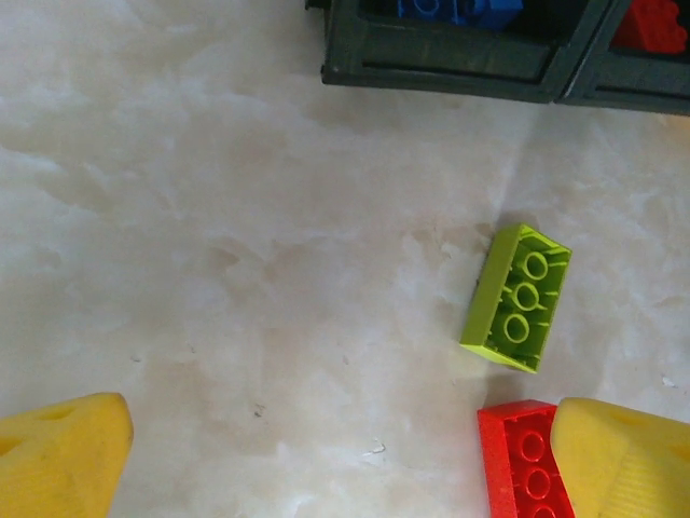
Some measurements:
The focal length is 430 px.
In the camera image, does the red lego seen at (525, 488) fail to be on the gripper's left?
yes
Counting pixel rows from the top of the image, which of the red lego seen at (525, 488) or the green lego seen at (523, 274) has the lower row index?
the green lego
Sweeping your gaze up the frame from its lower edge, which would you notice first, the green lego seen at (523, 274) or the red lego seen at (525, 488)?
the red lego
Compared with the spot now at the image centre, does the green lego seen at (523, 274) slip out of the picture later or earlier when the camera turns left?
earlier
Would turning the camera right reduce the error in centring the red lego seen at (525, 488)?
yes
